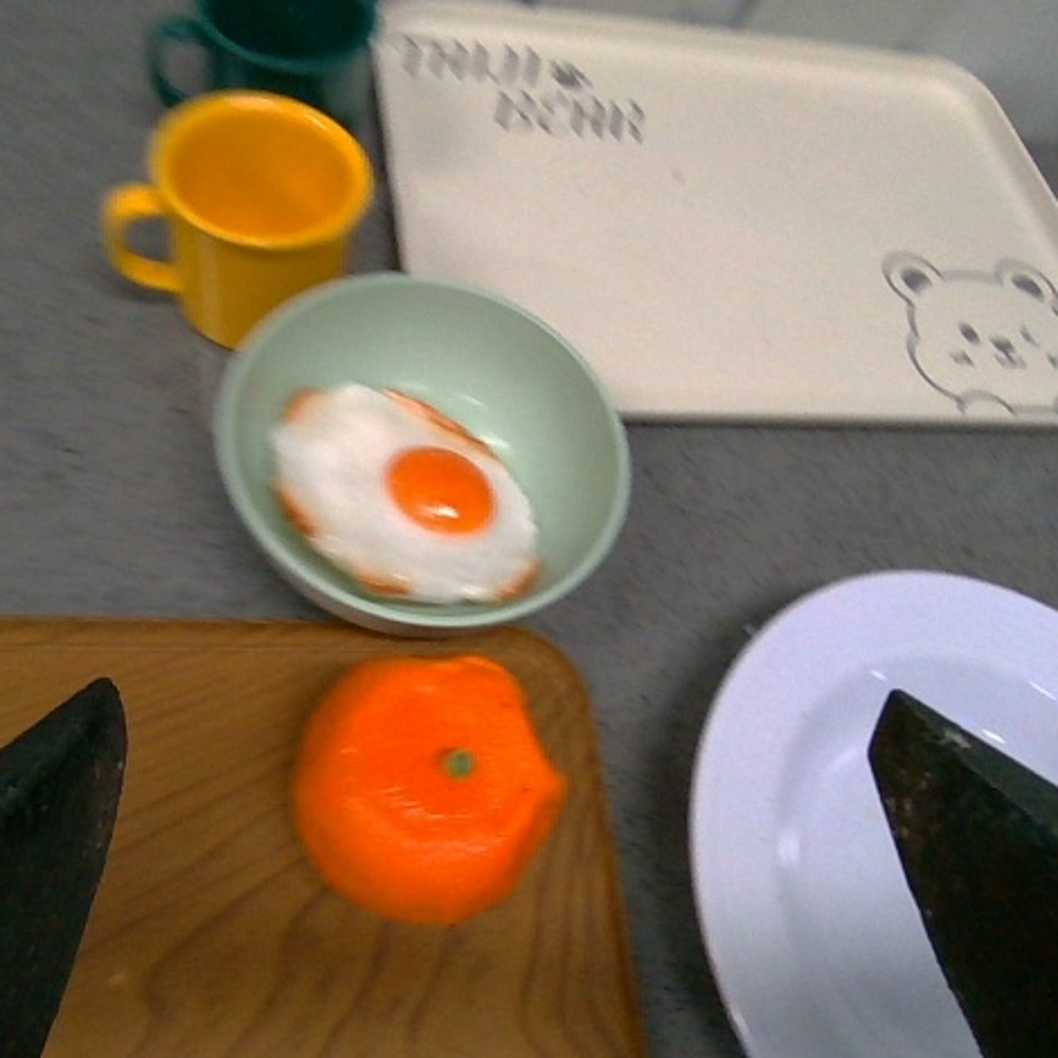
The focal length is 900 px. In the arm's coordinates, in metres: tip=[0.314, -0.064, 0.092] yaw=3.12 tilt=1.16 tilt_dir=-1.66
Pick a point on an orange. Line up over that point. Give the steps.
Orange: pixel (428, 793)
Spot straight below the gripper: (334, 1009)
Offset right in the picture ~ 0.015 m
Offset up in the picture ~ 0.039 m
Picture right, in the arm's axes = (cos(yaw), sin(yaw)) = (cos(3.12), sin(3.12)) = (-1.000, 0.022)
Picture up, in the arm's axes = (-sin(yaw), cos(yaw)) = (-0.022, -1.000)
Move = offset right * picture right + offset up * picture up = 0.015 * (-1.000, 0.022) + 0.039 * (-0.022, -1.000) = (-0.016, -0.039) m
New position = tip + move = (0.314, -0.064) + (-0.016, -0.039) = (0.298, -0.103) m
Distance to move = sqrt((-0.016)**2 + (-0.039)**2) = 0.042 m
Lined up to begin with (within 0.02 m)? 0.042 >= 0.02, so no
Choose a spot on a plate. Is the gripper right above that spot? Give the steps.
Plate: pixel (829, 978)
Spot straight below the gripper: (334, 1009)
Offset right in the picture ~ 0.154 m
Offset up in the picture ~ 0.014 m
Picture right, in the arm's axes = (cos(yaw), sin(yaw)) = (cos(3.12), sin(3.12)) = (-1.000, 0.022)
Picture up, in the arm's axes = (-sin(yaw), cos(yaw)) = (-0.022, -1.000)
Move = offset right * picture right + offset up * picture up = 0.154 * (-1.000, 0.022) + 0.014 * (-0.022, -1.000) = (-0.154, -0.011) m
New position = tip + move = (0.314, -0.064) + (-0.154, -0.011) = (0.160, -0.075) m
Distance to move = sqrt((-0.154)**2 + (-0.011)**2) = 0.154 m
Lined up (within 0.02 m)? 0.154 >= 0.02, so no
